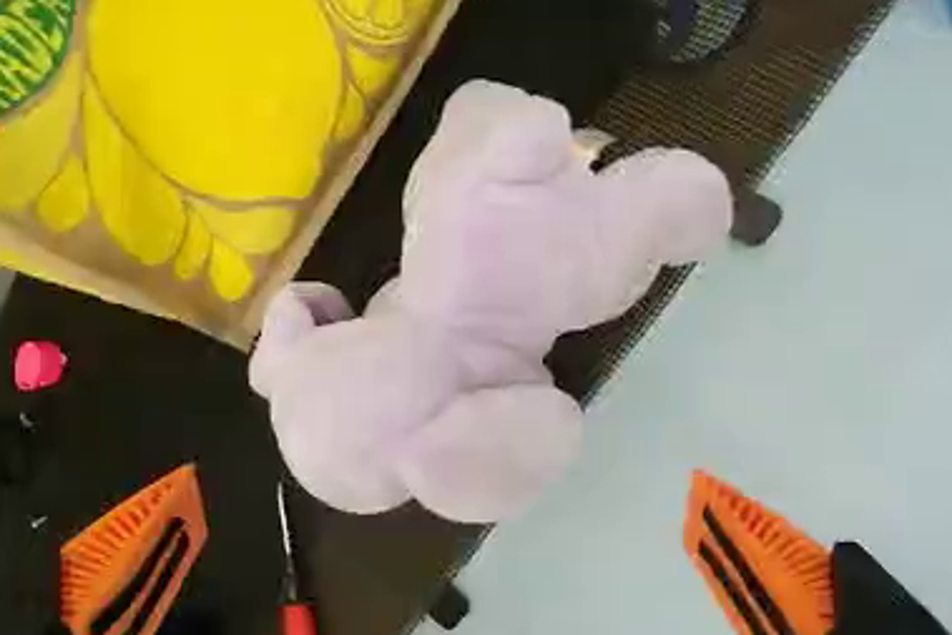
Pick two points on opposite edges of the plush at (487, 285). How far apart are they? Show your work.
Real span ≈ 25.7 cm
Opposite edges: (335, 506), (592, 134)
Span in pixels = √((592 - 335)² + (506 - 134)²) = 452 px
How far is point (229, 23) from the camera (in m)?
0.413
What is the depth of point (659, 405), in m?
1.022
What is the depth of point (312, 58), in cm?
43.9
